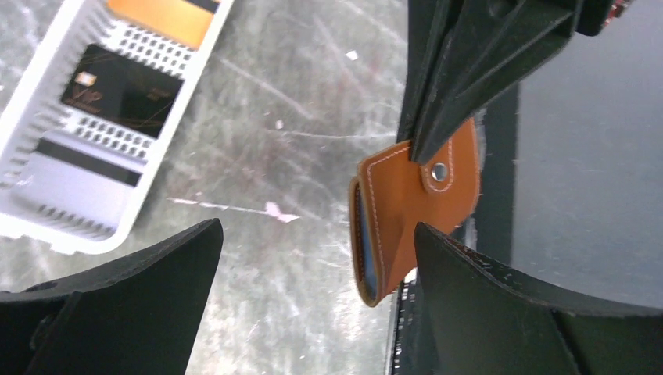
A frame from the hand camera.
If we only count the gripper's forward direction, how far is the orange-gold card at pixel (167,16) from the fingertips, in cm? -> Still 22.1 centimeters.
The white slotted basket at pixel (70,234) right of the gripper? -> No
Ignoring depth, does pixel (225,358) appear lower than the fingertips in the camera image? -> Yes.
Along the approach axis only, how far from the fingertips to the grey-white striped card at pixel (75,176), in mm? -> Roughly 93 millimeters.
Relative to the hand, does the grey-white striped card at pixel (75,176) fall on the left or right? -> Left, no doubt.
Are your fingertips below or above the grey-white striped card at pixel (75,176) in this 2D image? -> The fingertips appear below the grey-white striped card at pixel (75,176) in the 2D image.
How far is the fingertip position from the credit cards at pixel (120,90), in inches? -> Around 9.3 inches, I'd say.
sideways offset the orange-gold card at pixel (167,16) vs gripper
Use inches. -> About 5.5 inches to the left, I think.
